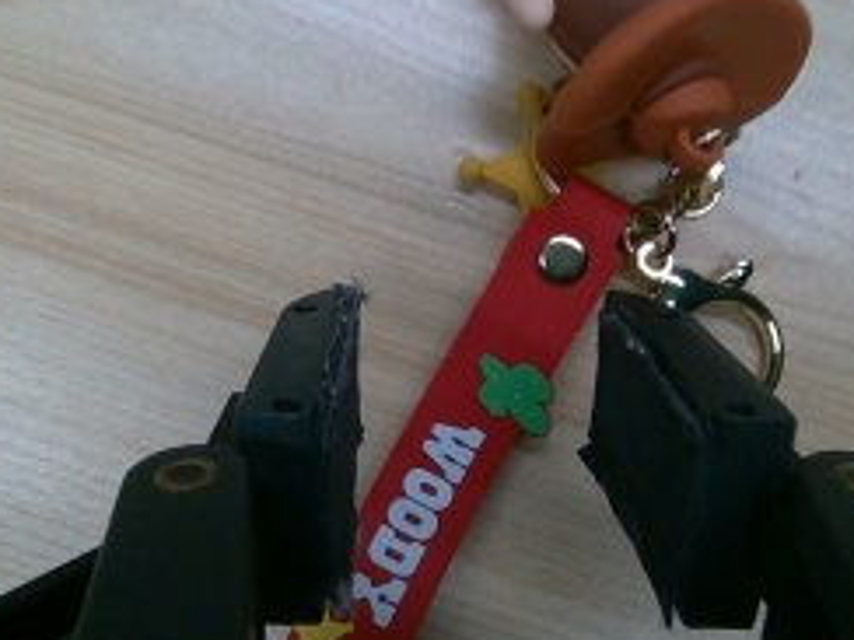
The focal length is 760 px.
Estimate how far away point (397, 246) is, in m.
0.13
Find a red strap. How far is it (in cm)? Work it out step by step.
Location: (498, 379)
Edges: (396, 442), (484, 492)
Size in the image = sqrt((484 - 396)^2 + (492 - 442)^2) = 101 px
Real size ≈ 1.6 cm
Distance from the camera = focal length * real size / size in the image = 760 * 1.6 / 101 = 12.0 cm
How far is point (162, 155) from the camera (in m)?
0.13
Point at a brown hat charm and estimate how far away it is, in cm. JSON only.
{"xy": [673, 47], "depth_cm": 10.1}
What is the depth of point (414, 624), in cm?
11.7
